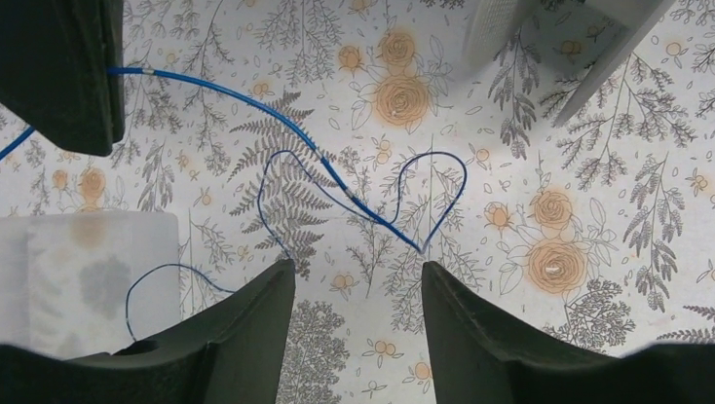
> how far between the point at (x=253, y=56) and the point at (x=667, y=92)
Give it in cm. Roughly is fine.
The estimated distance from the point at (x=667, y=92) to the point at (x=253, y=56) is 32cm.
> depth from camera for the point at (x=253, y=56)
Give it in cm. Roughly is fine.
The camera sees the point at (x=253, y=56) at a depth of 37cm.
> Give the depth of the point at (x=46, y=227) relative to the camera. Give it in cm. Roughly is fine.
The estimated depth of the point at (x=46, y=227) from the camera is 41cm.
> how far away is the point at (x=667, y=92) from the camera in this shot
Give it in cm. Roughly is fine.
The point at (x=667, y=92) is at a depth of 29cm.
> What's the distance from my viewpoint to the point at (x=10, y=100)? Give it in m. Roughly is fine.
The depth of the point at (x=10, y=100) is 0.10m.
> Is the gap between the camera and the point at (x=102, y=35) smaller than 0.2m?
Yes
